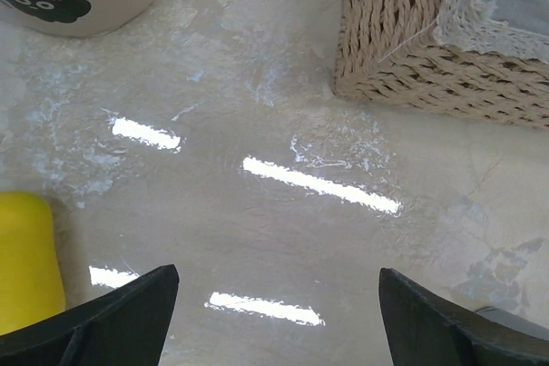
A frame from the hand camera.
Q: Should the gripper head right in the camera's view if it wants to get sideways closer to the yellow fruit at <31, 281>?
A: no
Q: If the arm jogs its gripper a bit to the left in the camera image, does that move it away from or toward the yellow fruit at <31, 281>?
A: toward
